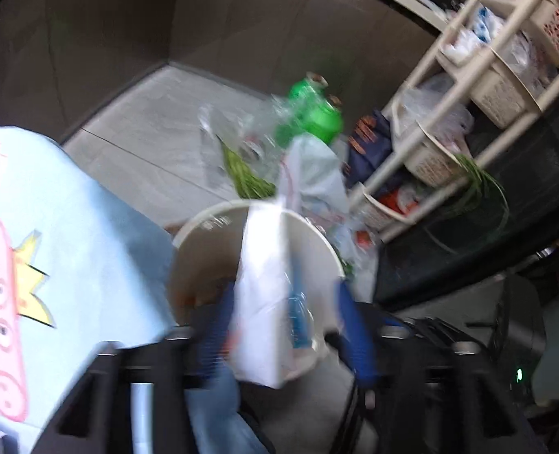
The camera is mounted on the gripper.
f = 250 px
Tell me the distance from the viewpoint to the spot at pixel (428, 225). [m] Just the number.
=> 0.744
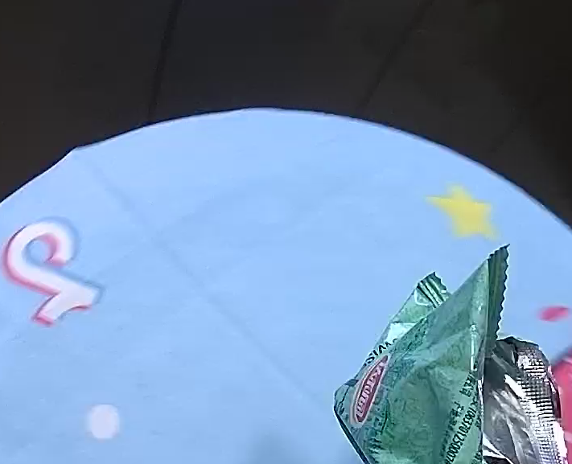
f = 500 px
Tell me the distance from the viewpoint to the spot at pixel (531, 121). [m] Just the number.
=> 0.918
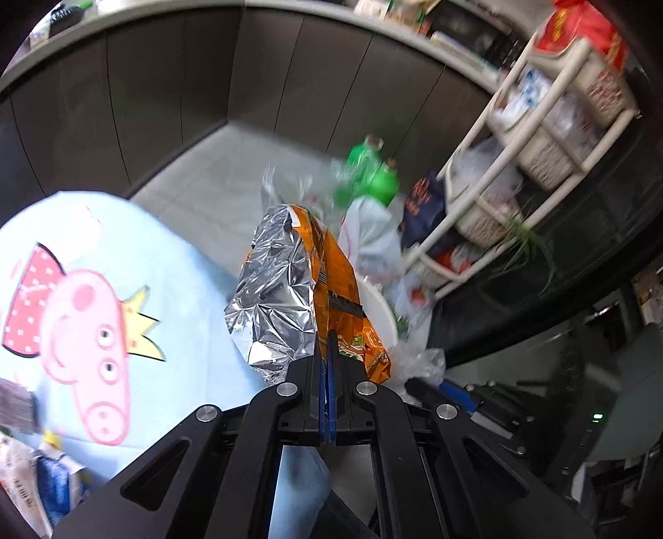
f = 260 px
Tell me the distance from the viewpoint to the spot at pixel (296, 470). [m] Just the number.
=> 0.151
